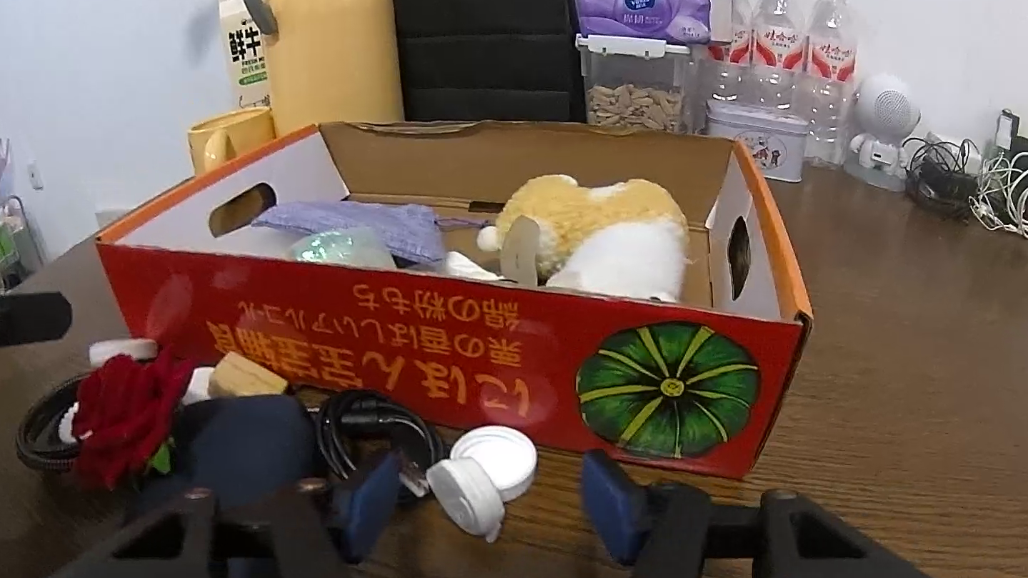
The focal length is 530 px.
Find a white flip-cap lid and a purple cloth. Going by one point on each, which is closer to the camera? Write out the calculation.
White flip-cap lid: pixel (504, 451), depth ≈ 17.8 cm
Purple cloth: pixel (294, 216), depth ≈ 26.8 cm
Compare the depths: 17.8 < 26.8
Answer: white flip-cap lid
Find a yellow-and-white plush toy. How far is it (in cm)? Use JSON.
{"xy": [568, 210], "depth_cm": 26.4}
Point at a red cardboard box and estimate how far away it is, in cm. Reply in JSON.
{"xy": [663, 384], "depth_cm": 16.2}
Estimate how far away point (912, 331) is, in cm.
24.7
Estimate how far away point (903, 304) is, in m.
0.271
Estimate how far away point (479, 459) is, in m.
0.172
